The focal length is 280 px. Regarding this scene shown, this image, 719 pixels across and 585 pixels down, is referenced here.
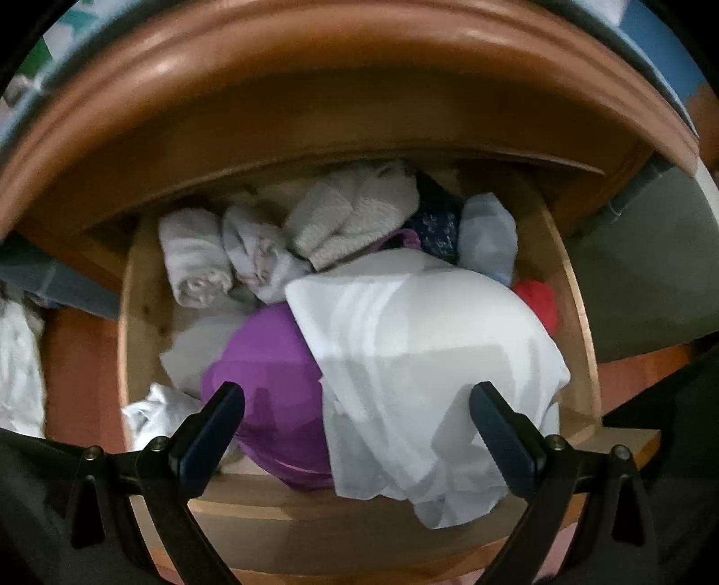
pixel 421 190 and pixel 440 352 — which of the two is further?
pixel 421 190

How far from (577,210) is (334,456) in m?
0.25

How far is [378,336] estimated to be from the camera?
144mm

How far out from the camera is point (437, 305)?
0.477 ft

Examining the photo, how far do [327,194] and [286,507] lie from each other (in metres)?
0.23

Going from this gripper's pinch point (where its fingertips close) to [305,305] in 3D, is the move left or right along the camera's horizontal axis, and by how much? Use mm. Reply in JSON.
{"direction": "left", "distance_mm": 28}

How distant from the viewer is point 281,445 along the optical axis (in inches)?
5.65

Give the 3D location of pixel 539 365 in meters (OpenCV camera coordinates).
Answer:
(0.102, 0.033, 0.128)

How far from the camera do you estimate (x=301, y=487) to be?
0.537ft

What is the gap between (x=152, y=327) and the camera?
0.19 metres

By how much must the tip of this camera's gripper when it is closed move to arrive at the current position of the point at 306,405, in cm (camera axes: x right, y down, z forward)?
(-2.8, 2.0, 1.4)

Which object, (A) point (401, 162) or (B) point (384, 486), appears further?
(A) point (401, 162)

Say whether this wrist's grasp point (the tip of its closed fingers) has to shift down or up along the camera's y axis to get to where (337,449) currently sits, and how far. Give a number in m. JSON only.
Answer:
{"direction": "down", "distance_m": 0.029}

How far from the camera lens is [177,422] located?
13.5cm

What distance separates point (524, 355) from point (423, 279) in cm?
7.5

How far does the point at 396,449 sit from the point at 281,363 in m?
0.08

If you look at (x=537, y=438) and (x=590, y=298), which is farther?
(x=590, y=298)

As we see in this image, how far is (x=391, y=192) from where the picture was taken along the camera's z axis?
8.55 inches

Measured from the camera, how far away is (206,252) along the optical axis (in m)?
0.20

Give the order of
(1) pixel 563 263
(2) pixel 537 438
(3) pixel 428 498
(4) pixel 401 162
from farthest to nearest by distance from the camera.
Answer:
(4) pixel 401 162, (1) pixel 563 263, (3) pixel 428 498, (2) pixel 537 438

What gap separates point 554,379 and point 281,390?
0.16m

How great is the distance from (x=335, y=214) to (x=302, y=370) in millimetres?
124

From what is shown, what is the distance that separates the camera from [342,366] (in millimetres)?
133

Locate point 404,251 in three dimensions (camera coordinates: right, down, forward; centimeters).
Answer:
(3.3, -3.9, 19.3)

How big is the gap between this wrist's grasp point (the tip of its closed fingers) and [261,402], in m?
0.06

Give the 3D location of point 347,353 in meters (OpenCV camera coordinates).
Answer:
(-0.005, 0.024, 0.138)

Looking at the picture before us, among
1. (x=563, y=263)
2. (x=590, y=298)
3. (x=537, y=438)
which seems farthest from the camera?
(x=590, y=298)
